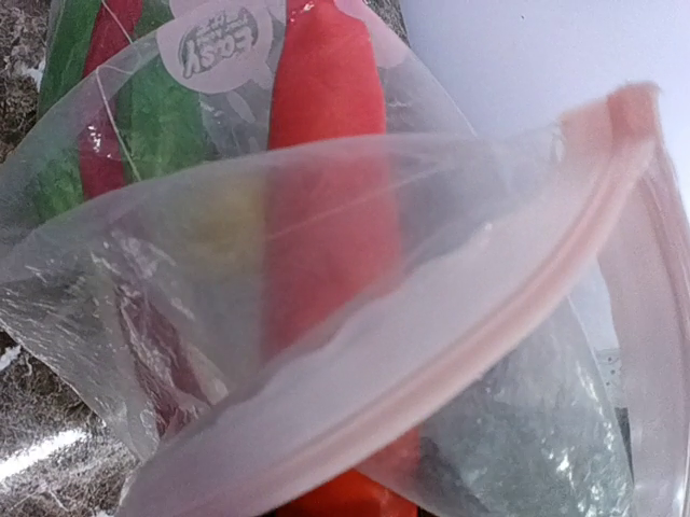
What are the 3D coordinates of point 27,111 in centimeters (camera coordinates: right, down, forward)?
(-18.0, -8.7, 15.1)

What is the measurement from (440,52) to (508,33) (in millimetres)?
151

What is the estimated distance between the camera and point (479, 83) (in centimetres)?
64.3

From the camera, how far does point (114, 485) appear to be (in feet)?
0.598

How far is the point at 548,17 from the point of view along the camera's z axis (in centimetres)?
52.5

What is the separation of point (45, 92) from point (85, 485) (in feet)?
0.796

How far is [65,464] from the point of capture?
15.8cm

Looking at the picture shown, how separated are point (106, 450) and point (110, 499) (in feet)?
0.122

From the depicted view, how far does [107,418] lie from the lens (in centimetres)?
18.4

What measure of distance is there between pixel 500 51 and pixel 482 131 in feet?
0.573

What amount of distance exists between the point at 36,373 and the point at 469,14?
2.802 ft

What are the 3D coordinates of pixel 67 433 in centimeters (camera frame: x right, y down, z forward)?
(-16.1, 10.4, 16.4)

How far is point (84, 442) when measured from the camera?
0.172 m

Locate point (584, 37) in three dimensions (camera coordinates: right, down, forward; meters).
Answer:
(0.470, -0.421, 0.498)

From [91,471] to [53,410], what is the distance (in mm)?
48

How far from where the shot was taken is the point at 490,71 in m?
0.624

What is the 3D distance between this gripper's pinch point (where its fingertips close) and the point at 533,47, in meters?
0.760

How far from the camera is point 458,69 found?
0.658m

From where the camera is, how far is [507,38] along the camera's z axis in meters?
0.585
